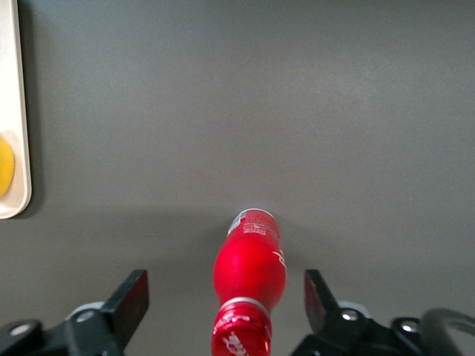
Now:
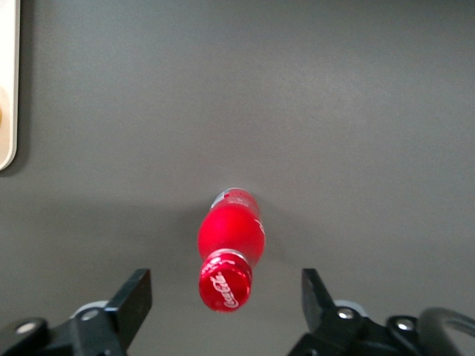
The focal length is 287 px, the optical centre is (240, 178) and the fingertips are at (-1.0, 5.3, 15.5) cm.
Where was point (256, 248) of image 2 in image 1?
[276, 288]
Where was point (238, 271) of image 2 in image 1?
[254, 327]
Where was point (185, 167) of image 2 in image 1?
[197, 191]
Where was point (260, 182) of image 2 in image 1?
[278, 199]
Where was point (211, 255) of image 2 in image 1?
[225, 306]
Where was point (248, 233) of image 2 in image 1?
[265, 271]
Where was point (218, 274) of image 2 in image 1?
[231, 334]
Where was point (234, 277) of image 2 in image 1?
[250, 335]
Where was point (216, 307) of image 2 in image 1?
out of view
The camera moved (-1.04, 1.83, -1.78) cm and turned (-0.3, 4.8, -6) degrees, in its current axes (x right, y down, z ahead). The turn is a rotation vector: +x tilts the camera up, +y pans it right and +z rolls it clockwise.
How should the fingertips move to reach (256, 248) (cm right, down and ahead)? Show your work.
Same point in image 1: (276, 288)
Lens distortion: small
With the camera's turn undone = (276, 288) rotated by (0.3, -4.8, 6) degrees = (240, 288)
Disparity in y = 288 - 248 = 40 px
Pixels from centre = 288 - 178 = 110 px
Depth = (focal length * move down - pixels from centre * move ahead) / disparity = (287 * 1.83 - 110 * (-1.78)) / 40 = (525.21 - (-195.8)) / 40 = 721.01 / 40 = 18.0 cm
Right of the camera = (x - centre x) * depth / focal length = (256 - 240) * 18.0 / 287 = 1.0 cm
Down from the camera = (y - centre y) * depth / focal length = (248 - 178) * 18.0 / 287 = 4.4 cm
From the fingertips = (right, down, depth) - fingertips = (1.0, 4.4, 18.0) - (-1.0, 5.3, 15.5) = (2.0, -0.9, 2.5) cm
Is that point where the fingertips would close? no
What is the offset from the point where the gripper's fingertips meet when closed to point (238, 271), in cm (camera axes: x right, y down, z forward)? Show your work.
Same point in image 1: (254, 327)
Lens distortion: small
With the camera's turn undone = (254, 327) rotated by (0.3, -4.8, 6) degrees = (214, 325)
Disparity in y = 325 - 271 = 54 px
Pixels from centre = 325 - 178 = 147 px
Depth = (focal length * move down - pixels from centre * move ahead) / disparity = (287 * 1.83 - 147 * (-1.78)) / 54 = (525.21 - (-261.66)) / 54 = 786.87 / 54 = 14.6 cm
Right of the camera = (x - centre x) * depth / focal length = (238 - 240) * 14.6 / 287 = -0.1 cm
Down from the camera = (y - centre y) * depth / focal length = (271 - 178) * 14.6 / 287 = 4.7 cm
From the fingertips = (right, down, depth) - fingertips = (-0.1, 4.7, 14.6) - (-1.0, 5.3, 15.5) = (0.9, -0.6, -0.9) cm
Is that point where the fingertips would close? yes
